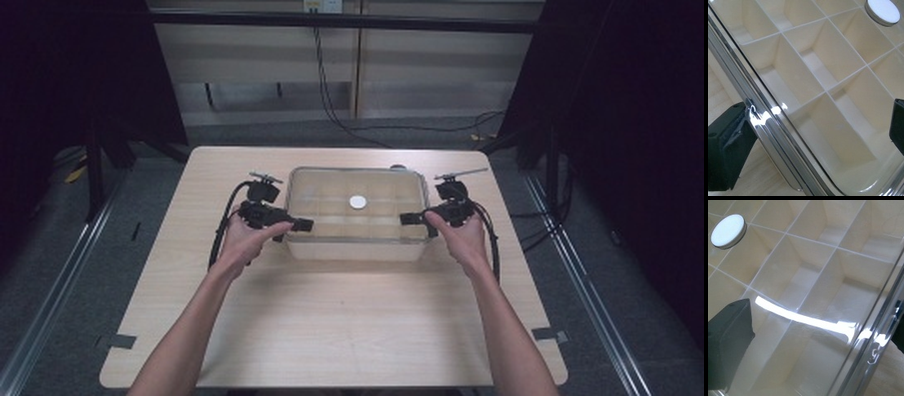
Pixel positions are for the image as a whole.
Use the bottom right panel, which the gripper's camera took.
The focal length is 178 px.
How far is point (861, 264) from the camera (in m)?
0.145
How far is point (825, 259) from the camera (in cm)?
17.3
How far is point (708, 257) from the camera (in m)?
0.219
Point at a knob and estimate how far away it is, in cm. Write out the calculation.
Position in the image: (728, 231)
Edges: (714, 246), (742, 218)
Size in the image = sqrt((742 - 714)**2 + (246 - 218)**2) = 40 px
True size ~ 3.3 cm
Depth = focal length * true size / size in the image = 178 * 3.3 / 40 = 14.7 cm
